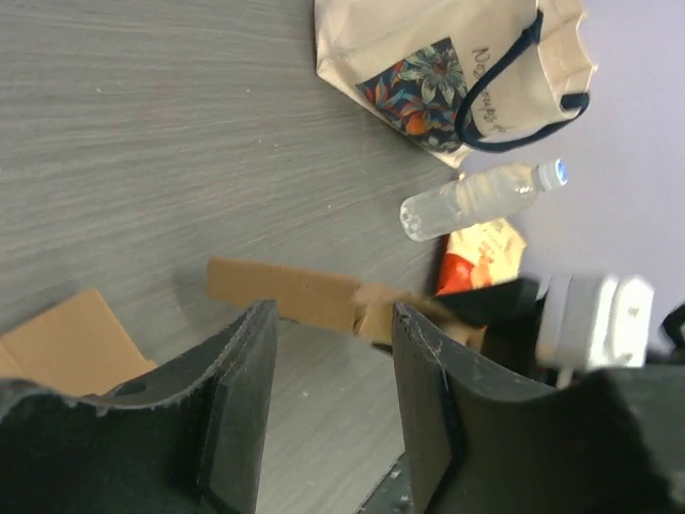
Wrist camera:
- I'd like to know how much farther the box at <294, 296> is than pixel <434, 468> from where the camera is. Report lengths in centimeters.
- 17.5 cm
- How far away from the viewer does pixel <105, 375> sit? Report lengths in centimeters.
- 25.8 cm
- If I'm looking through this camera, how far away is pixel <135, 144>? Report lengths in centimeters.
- 34.0 cm
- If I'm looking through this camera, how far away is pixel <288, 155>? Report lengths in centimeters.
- 46.4 cm
